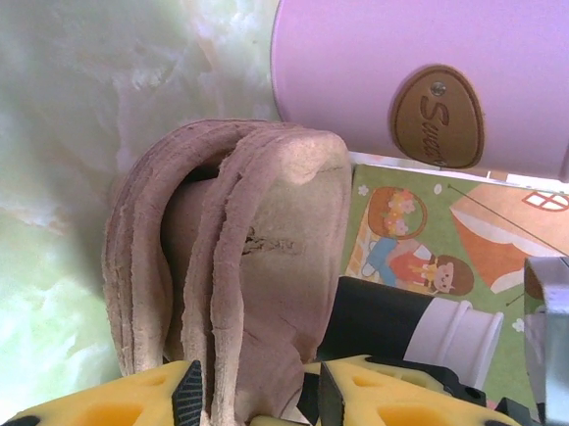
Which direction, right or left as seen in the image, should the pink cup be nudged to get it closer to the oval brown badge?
Right

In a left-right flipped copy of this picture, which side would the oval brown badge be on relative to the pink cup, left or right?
Left

